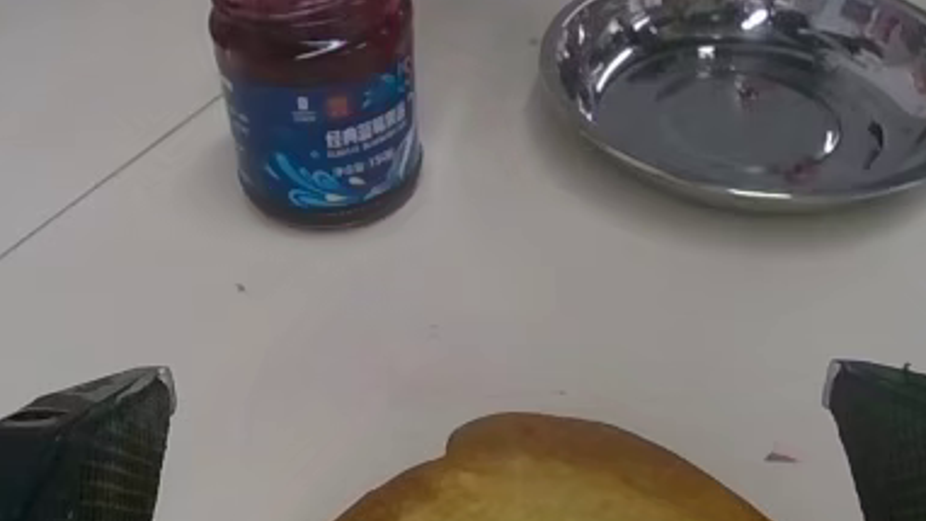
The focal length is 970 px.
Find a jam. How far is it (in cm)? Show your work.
Pixel: (313, 52)
Opposite edges: (222, 73), (411, 61)
Size in pixels = √((411 − 222)² + (73 − 61)²) = 189 px
True size ≈ 5.2 cm
Depth = focal length × true size / size in pixels = 970 × 5.2 / 189 = 26.7 cm
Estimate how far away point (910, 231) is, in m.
0.282
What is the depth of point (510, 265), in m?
0.280
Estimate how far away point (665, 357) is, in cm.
25.1
